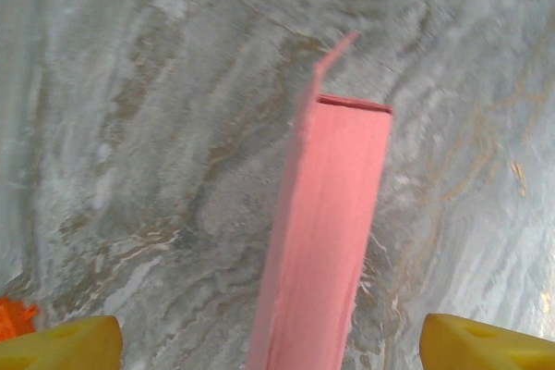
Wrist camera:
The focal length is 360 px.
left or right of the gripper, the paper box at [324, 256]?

Right.

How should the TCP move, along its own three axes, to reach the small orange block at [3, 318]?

9 inches left, 6 inches down and 6 inches forward.

